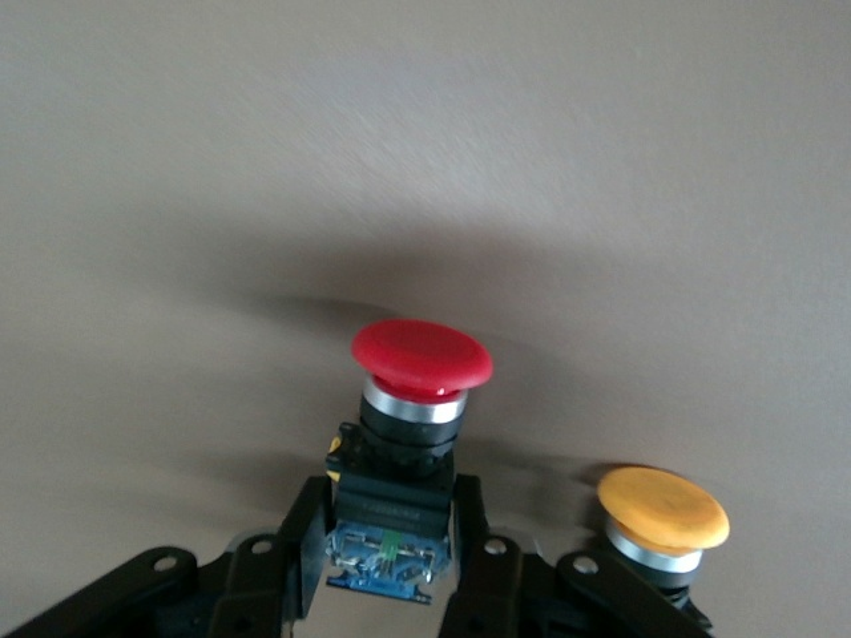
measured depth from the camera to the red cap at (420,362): 14 centimetres
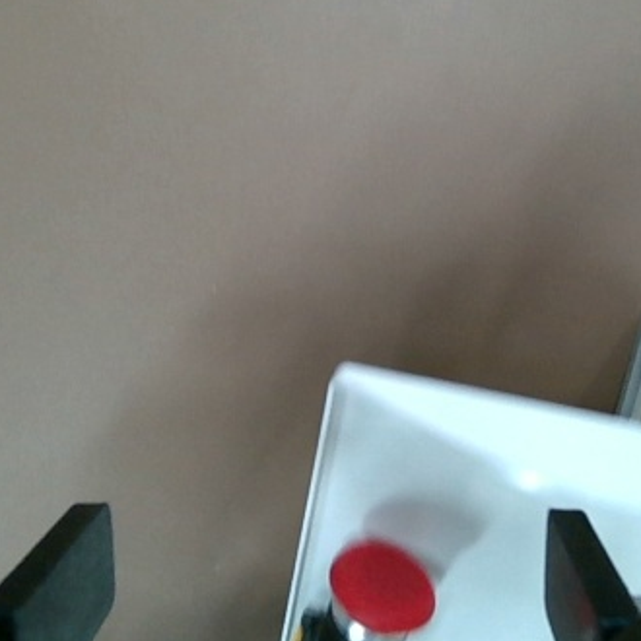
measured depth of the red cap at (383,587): 26 centimetres
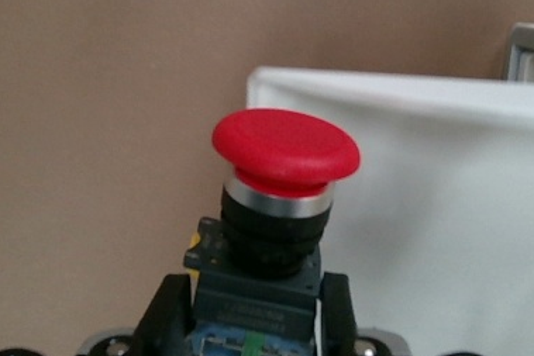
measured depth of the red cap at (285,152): 14 centimetres
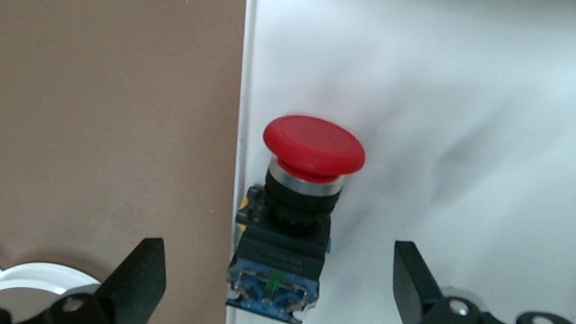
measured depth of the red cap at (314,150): 14 centimetres
